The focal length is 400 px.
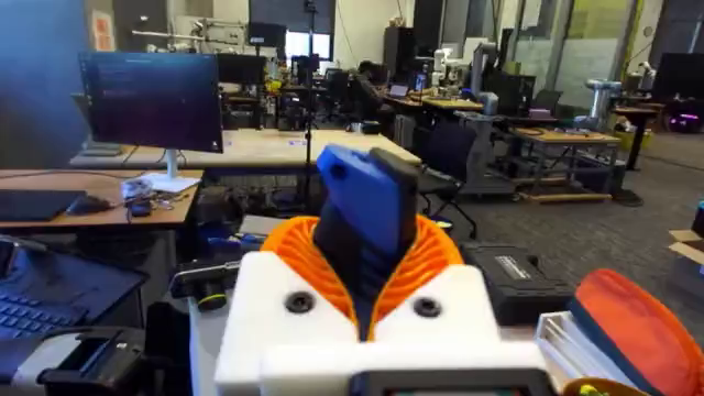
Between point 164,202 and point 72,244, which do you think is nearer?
point 72,244

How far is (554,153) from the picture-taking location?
4687 millimetres

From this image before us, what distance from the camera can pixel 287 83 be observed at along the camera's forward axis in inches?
181.75

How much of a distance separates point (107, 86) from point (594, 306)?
187.7cm

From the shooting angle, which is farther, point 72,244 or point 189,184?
point 189,184

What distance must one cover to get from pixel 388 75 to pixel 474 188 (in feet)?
7.15

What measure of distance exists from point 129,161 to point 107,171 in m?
0.17

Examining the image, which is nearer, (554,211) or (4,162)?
(4,162)

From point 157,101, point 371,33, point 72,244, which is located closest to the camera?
point 72,244

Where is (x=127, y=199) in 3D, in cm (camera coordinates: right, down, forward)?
(-83.2, 2.6, 145.5)

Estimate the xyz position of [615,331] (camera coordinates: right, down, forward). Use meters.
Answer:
(0.385, 0.208, 0.598)

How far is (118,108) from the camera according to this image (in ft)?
5.58

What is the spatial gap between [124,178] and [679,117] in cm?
692.2

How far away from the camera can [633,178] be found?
17.543 feet

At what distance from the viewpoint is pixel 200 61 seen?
5.064 ft

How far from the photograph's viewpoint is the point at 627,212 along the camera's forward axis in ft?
13.37

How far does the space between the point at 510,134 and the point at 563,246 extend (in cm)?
162.3

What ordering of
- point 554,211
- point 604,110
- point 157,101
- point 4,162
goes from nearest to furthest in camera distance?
point 157,101, point 4,162, point 554,211, point 604,110

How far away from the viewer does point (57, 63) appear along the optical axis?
8.826 ft

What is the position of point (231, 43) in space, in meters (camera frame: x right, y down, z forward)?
(-1.483, -1.766, 4.759)

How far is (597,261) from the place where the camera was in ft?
9.92

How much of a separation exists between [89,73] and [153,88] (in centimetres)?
32.4

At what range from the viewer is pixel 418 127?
4555 mm
